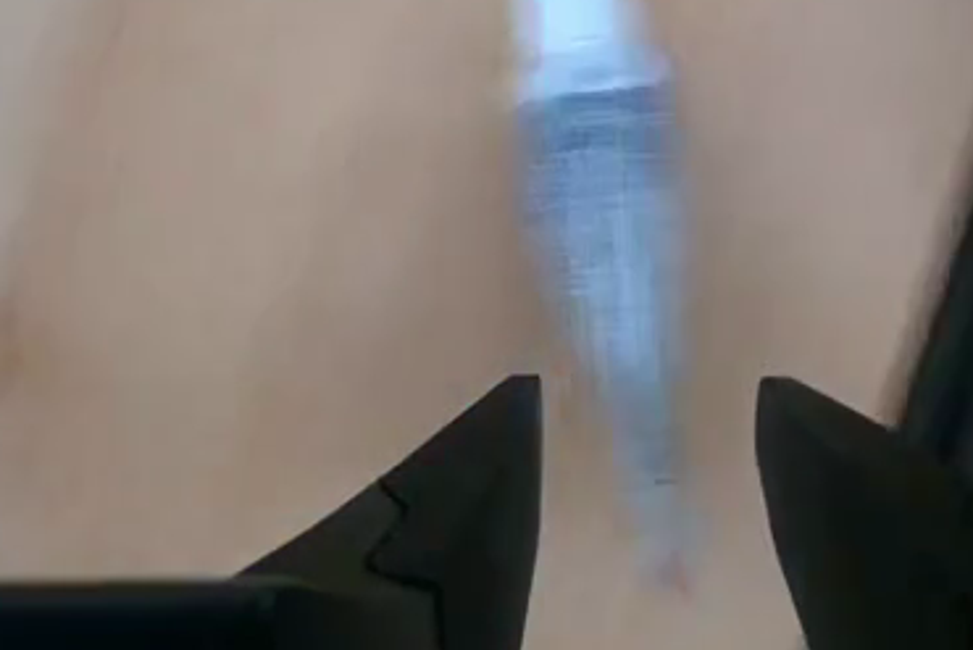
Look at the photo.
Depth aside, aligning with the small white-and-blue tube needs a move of 0.3 inches left and 0.6 inches up.
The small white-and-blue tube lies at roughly 5.2 inches from the camera.
